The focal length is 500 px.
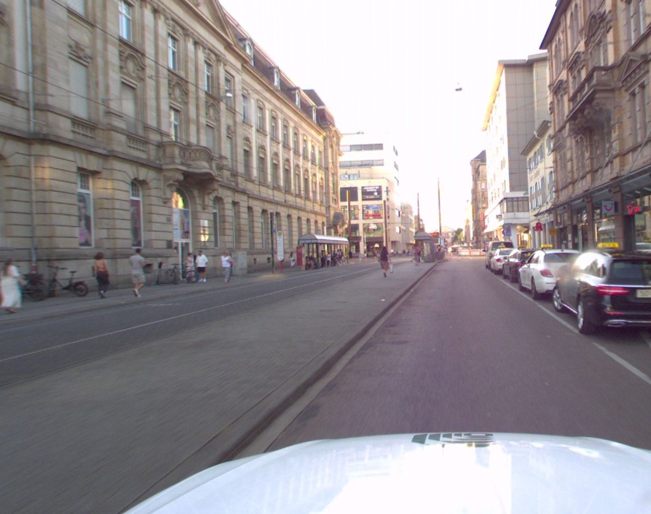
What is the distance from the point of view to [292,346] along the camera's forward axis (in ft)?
24.8

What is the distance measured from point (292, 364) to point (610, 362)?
4.10m

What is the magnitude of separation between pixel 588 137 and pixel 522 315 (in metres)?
16.6

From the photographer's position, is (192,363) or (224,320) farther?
(224,320)

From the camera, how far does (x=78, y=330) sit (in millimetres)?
12158

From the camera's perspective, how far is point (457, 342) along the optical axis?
7.84 m

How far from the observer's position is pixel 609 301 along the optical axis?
7059mm

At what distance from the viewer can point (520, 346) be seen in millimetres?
7176

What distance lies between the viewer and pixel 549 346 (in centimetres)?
704

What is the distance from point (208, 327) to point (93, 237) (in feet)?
58.4

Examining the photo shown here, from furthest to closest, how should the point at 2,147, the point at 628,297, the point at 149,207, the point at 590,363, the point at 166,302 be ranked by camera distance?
the point at 149,207 > the point at 2,147 > the point at 166,302 > the point at 628,297 > the point at 590,363

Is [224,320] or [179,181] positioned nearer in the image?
[224,320]

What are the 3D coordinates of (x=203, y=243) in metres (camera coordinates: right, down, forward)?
(-7.17, -0.85, 34.27)

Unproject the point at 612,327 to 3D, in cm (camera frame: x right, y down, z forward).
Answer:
(540, 134, 841)

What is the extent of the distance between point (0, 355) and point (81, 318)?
575cm

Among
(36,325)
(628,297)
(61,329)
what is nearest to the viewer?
(628,297)

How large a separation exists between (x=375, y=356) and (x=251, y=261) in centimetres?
3476

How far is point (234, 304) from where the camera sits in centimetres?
1622

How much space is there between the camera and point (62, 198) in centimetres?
2382

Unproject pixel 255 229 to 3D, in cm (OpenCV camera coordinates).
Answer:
(-532, -231, 4482)

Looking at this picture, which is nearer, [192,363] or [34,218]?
[192,363]

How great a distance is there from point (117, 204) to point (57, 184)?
3307mm

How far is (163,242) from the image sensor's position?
99.0 feet
